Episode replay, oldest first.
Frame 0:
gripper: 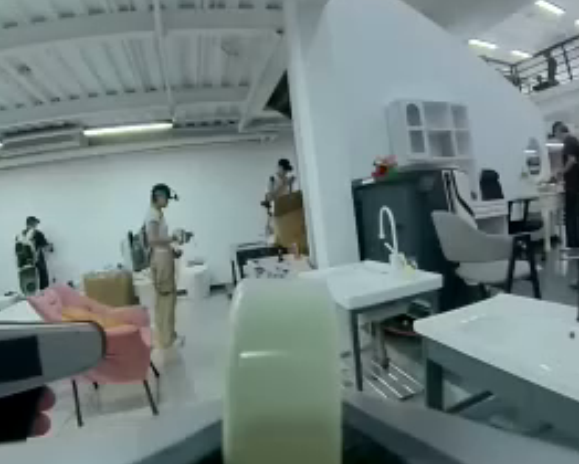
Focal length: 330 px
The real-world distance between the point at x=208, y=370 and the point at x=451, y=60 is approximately 4.36 metres.
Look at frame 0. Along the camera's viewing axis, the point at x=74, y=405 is 2.01 metres out.
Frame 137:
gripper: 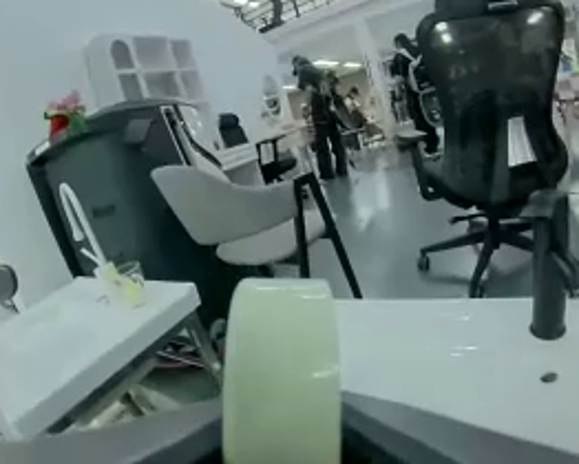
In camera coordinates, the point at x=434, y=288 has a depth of 1.34 metres.
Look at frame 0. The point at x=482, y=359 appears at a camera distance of 0.73 metres.
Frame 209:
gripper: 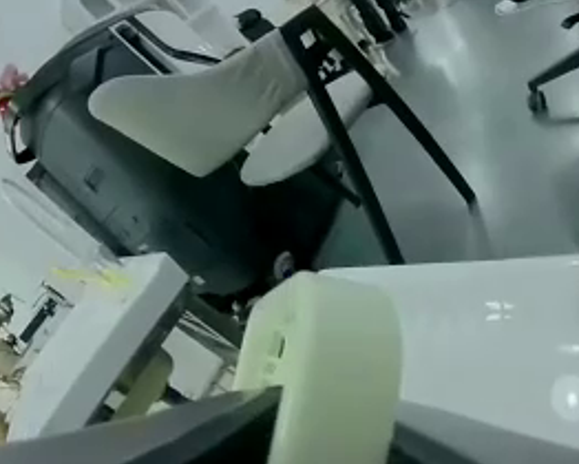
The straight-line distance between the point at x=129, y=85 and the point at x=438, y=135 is 1.12 metres.
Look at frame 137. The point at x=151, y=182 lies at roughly 1.17 metres from the camera.
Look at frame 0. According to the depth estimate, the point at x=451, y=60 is 3.62 metres from the camera.
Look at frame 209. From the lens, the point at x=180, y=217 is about 0.94 metres away.
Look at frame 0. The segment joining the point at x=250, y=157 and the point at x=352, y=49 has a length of 2.73 metres.
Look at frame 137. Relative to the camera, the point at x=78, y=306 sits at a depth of 0.91 metres.
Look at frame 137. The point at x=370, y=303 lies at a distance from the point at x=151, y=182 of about 0.95 metres.
